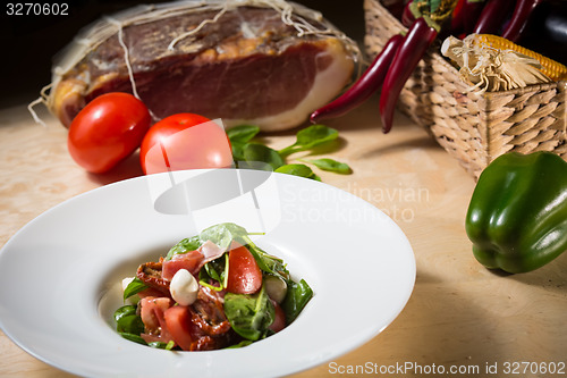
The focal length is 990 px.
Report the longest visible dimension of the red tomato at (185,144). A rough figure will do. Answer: 8 cm.
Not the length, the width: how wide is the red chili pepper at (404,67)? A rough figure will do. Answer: 2 cm.
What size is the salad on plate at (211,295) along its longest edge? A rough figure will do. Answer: 12 cm.
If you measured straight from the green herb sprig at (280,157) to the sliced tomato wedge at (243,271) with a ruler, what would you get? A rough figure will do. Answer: 27 cm.
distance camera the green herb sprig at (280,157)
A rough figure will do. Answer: 90 cm.
